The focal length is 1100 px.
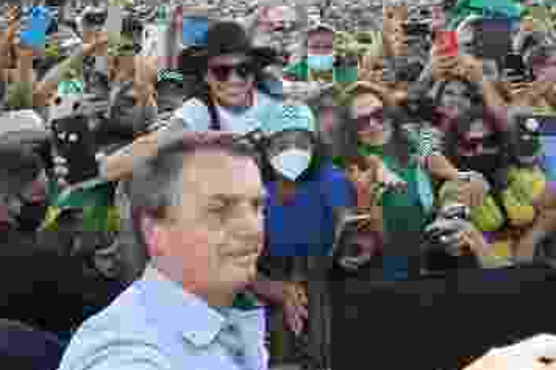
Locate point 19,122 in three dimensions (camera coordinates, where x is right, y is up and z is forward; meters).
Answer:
(-1.42, 0.35, 6.16)

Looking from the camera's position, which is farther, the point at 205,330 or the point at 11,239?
the point at 11,239

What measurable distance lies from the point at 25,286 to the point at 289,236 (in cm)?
121

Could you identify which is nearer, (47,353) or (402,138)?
(47,353)

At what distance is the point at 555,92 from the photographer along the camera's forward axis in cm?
654

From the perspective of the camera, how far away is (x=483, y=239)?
15.1 ft

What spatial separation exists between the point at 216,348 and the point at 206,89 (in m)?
3.67

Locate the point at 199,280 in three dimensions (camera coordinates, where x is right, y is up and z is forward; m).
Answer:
(-0.16, -0.19, 2.27)

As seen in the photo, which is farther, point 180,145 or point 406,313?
point 406,313

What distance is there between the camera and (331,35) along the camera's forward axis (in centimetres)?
1069

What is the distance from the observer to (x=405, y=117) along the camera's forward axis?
5791 mm

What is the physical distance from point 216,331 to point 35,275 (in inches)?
78.2

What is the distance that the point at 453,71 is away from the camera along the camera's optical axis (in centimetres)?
622

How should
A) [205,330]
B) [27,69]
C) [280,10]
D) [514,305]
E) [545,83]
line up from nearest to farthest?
1. [205,330]
2. [514,305]
3. [545,83]
4. [27,69]
5. [280,10]

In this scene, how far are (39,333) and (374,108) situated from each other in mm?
2784

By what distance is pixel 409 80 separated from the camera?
8.63 m

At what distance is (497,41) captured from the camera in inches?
339

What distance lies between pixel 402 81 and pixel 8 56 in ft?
12.9

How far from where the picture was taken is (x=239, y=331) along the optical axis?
7.31 ft

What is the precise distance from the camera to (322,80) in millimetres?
9396

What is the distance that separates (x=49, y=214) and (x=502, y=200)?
2007 mm

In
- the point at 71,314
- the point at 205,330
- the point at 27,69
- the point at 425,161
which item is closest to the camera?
the point at 205,330

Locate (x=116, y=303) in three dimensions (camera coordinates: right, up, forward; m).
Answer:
(-0.31, -0.23, 2.16)
